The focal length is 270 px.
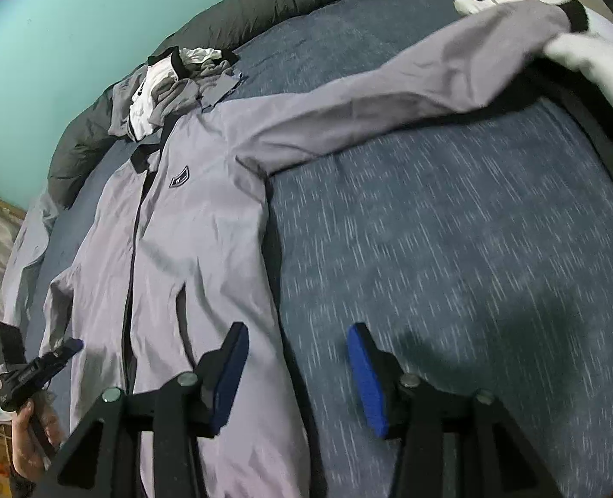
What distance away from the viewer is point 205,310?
0.702ft

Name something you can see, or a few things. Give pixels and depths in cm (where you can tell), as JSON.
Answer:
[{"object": "teal wall", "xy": [62, 31]}, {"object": "dark duvet", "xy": [230, 23]}, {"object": "white garment", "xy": [596, 66]}, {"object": "blue bedspread", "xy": [450, 247], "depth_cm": 16.9}]

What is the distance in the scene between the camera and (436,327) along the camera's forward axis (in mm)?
150

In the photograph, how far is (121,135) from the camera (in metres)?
0.641

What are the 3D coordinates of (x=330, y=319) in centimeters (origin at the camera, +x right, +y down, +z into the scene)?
(1.8, 5.2, 19.1)

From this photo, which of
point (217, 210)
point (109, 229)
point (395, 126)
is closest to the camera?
point (395, 126)

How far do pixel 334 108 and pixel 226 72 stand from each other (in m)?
0.449

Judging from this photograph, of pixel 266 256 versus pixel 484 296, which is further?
pixel 266 256

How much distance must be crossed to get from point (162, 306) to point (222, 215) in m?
0.122

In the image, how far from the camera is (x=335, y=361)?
17.2cm

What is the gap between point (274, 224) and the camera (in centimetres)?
26.7

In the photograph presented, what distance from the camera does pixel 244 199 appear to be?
0.265 meters

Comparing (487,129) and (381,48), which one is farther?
(381,48)

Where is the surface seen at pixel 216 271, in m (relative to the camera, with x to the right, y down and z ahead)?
(-0.084, 0.021, 0.235)

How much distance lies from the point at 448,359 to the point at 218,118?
43.7cm

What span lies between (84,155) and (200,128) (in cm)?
82.5

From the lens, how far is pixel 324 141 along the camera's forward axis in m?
0.260

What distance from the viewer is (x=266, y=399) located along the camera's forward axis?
0.159m
